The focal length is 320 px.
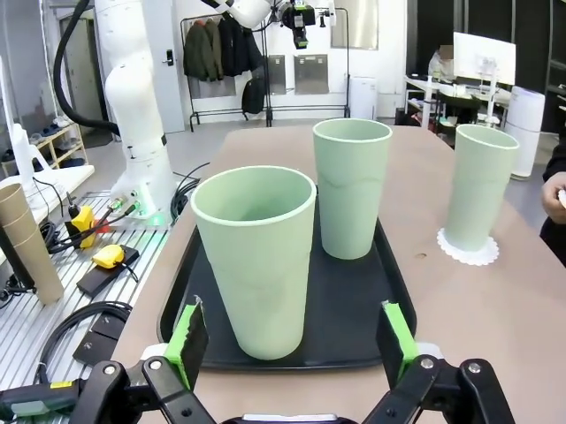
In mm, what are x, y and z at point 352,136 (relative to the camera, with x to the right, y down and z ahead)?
(81, -100, 365)

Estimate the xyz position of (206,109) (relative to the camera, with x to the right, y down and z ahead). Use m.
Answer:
(-0.996, -1.435, 3.848)

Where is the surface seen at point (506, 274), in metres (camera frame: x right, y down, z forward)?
(0.291, 0.070, 0.344)

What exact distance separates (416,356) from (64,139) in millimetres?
3620

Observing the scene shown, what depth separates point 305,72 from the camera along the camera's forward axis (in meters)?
3.635

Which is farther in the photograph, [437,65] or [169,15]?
[169,15]

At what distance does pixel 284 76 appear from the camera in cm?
365.4

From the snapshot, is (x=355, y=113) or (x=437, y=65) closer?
(x=437, y=65)

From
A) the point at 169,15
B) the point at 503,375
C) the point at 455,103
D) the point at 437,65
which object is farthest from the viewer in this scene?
the point at 169,15

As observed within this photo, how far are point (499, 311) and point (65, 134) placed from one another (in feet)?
11.913

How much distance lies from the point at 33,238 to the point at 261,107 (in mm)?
3490

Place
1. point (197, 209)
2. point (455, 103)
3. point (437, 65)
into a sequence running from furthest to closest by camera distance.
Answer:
1. point (437, 65)
2. point (455, 103)
3. point (197, 209)

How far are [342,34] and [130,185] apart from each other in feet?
11.674

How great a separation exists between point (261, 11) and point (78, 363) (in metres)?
0.951

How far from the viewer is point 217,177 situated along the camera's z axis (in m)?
0.242

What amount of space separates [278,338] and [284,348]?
0.020 m

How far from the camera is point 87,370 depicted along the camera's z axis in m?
0.403

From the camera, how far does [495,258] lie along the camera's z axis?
372 millimetres

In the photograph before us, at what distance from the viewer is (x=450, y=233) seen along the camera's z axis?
0.403 meters

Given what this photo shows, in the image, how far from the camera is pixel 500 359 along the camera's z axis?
0.805 feet

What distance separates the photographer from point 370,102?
3710 millimetres

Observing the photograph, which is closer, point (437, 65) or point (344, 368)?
point (344, 368)

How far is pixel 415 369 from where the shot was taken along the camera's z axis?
0.291 feet
